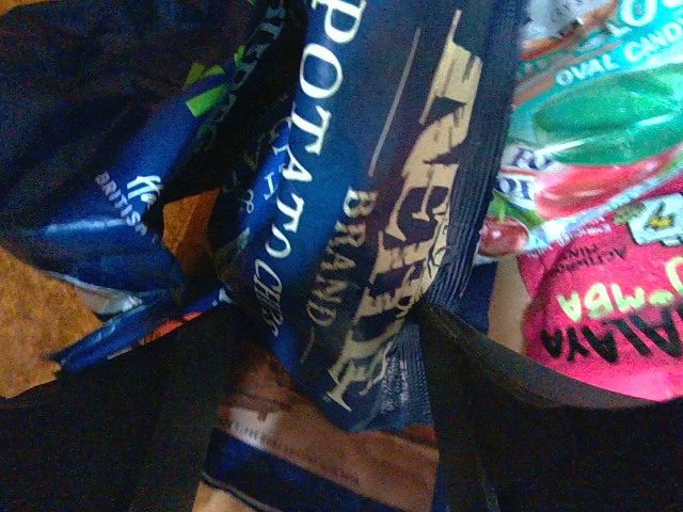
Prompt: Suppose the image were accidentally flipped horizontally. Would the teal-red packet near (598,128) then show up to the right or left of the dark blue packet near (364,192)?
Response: Left

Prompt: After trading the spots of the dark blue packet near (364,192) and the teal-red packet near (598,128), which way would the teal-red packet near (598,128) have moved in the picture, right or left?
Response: Left

